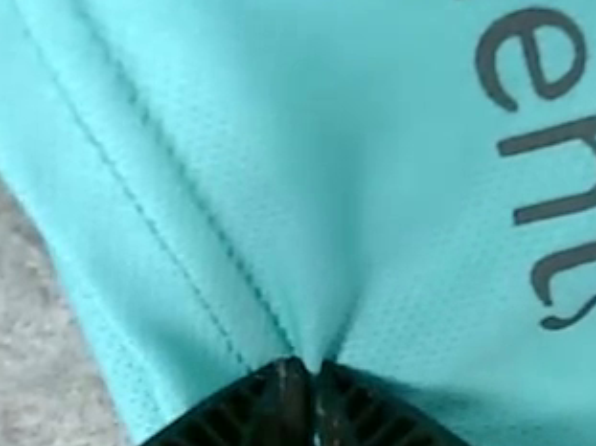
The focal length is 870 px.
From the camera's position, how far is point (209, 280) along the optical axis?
4.64 inches

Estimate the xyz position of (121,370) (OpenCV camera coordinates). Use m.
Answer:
(-0.024, 0.020, 0.121)

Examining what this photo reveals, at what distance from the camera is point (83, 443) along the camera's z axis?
12.8 cm

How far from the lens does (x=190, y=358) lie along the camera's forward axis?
0.394 feet

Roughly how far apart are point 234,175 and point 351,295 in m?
0.023

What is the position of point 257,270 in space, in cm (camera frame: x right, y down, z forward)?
(-0.5, 0.6, 11.8)

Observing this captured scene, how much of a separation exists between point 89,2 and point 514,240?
0.203 ft

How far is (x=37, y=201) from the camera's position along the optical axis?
116 millimetres

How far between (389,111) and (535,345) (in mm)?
38

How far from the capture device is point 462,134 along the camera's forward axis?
0.365 feet

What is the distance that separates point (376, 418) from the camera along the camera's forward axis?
0.359 feet

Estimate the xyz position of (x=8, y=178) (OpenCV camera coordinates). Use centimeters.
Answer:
(-3.7, -0.6, 11.6)

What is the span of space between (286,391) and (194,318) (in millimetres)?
16

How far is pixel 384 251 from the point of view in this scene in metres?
0.117

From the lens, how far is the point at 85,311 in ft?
0.394

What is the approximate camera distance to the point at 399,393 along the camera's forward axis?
12.0cm
